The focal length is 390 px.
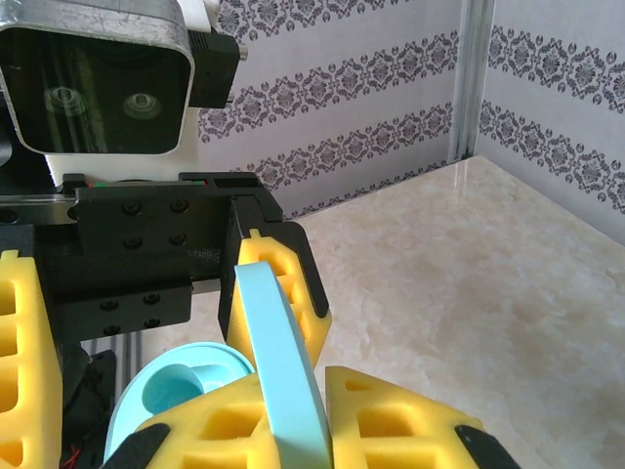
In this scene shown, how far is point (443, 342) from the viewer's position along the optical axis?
1.605 ft

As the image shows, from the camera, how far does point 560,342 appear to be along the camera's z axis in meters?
0.465

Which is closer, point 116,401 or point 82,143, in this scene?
point 82,143

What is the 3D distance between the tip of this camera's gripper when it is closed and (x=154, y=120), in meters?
0.085

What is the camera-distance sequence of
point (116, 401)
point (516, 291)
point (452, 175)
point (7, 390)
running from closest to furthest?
point (7, 390)
point (116, 401)
point (516, 291)
point (452, 175)

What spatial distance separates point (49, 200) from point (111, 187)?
0.064 feet

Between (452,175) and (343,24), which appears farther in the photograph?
(452,175)

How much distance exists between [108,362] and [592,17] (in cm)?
81.6

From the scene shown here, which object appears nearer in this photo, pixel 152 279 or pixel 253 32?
pixel 152 279

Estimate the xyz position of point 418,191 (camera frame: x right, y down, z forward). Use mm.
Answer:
(203, -91, 737)

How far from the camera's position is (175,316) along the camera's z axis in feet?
0.562

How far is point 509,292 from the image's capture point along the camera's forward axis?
0.529 meters

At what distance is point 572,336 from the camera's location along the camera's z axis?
1.533 ft

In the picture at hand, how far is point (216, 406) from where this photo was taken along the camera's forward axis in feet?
0.227

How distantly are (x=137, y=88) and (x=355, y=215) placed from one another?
2.042 feet

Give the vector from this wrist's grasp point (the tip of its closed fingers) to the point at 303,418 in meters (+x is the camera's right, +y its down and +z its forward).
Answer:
(-0.002, -0.007, -0.034)

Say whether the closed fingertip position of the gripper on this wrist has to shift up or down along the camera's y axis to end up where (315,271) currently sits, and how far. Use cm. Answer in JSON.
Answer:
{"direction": "up", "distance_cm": 2.3}

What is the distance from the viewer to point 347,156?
767 millimetres

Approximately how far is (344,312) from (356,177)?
13.74 inches

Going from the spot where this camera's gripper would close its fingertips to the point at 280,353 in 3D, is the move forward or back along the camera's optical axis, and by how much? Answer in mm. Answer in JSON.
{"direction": "back", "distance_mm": 26}

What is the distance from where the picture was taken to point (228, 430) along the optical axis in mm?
69

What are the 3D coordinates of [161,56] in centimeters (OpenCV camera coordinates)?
(-3.8, -4.5, 9.5)

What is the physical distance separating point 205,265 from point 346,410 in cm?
11.3

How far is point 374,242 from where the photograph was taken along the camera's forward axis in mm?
648

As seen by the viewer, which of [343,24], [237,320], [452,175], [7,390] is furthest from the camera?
[452,175]

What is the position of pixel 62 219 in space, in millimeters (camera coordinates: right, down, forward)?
(-84, -6, 128)

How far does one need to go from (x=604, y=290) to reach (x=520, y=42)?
415 millimetres
